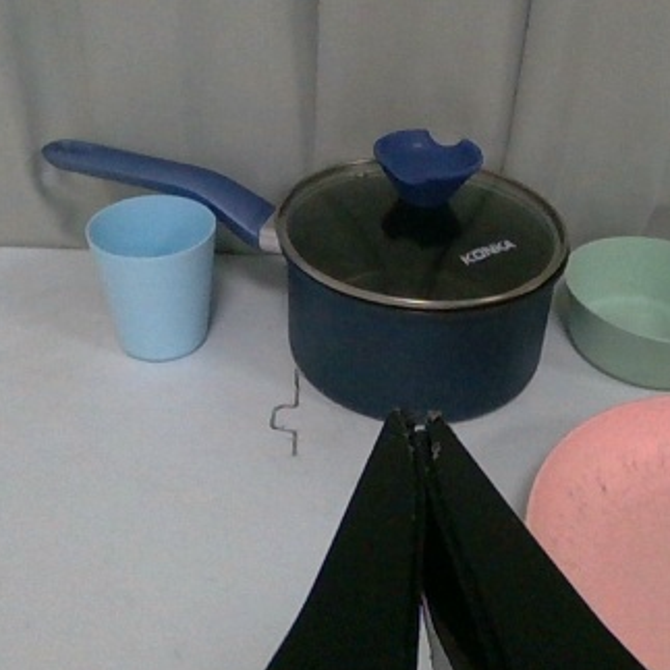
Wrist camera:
The length of the light blue cup is about 10.3 centimetres.
The real width of the light blue cup is roughly 6.4 centimetres.
